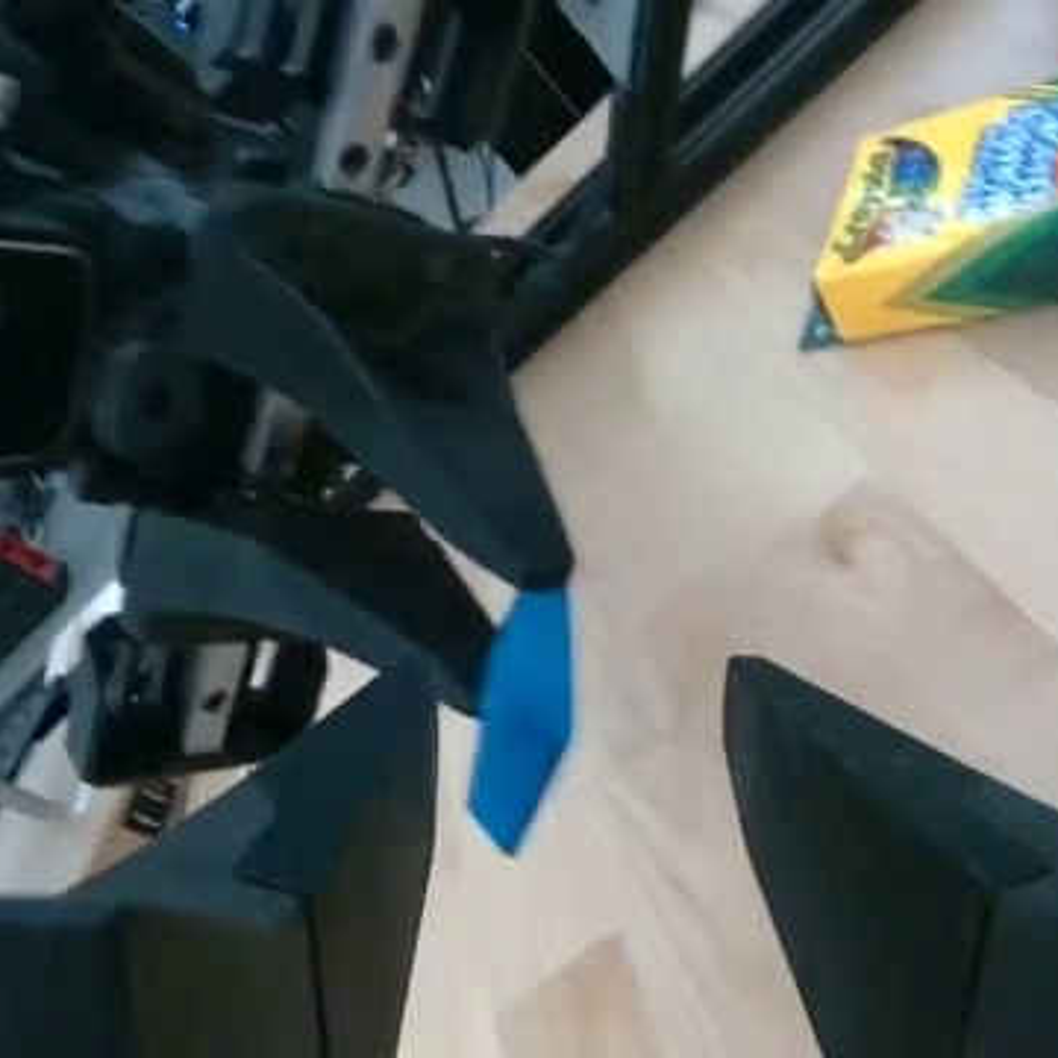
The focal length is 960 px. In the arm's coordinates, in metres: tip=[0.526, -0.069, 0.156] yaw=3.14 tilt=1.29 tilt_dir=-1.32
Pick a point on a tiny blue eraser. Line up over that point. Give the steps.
Tiny blue eraser: pixel (527, 703)
Spot straight below the gripper: below the image
Offset right in the image ≈ -0.011 m
Offset up in the image ≈ 0.008 m
Image right, in the arm's axes = (cos(yaw), sin(yaw)) = (cos(3.14), sin(3.14)) = (-1.000, 0.002)
Image up, in the arm's axes = (-sin(yaw), cos(yaw)) = (-0.002, -1.000)
Move = offset right × image right + offset up × image up = -0.011 × (-1.000, 0.002) + 0.008 × (-0.002, -1.000) = (0.011, -0.008) m
Goal = tip + move = (0.526, -0.069) + (0.011, -0.008) = (0.537, -0.077) m
Length of the move = √(0.011² + (-0.008)²) = 0.014 m
Already lined up (within 0.02 m)? 0.014 < 0.02, so yes
